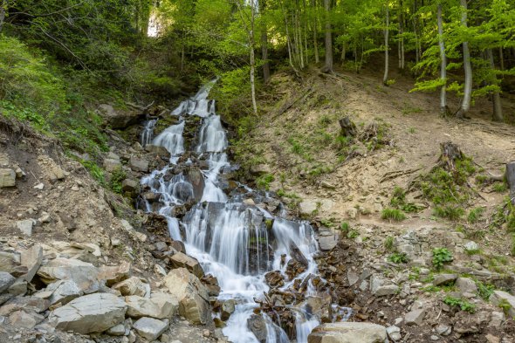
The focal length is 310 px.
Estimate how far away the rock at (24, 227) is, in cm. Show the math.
Edge pixels: (16, 224), (33, 224)
Actual size ≈ 29.3 cm
Size in pixels = 33 - 16 = 17 px
Distance = focal length × actual size / size in pixels = 310 × 29.3 / 17 = 534.3 cm
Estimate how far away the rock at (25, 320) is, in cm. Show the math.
Edge pixels: (8, 316), (41, 321)
Actual size ≈ 36.2 cm
Size in pixels = √((41 - 8)² + (321 - 316)²) = 33 px
Distance = focal length × actual size / size in pixels = 310 × 36.2 / 33 = 340.1 cm
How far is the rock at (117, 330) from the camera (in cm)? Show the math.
Edge pixels: (105, 331), (125, 330)
Actual size ≈ 25.0 cm
Size in pixels = √((125 - 105)² + (331 - 330)²) = 20 px
Distance = focal length × actual size / size in pixels = 310 × 25.0 / 20 = 387.5 cm
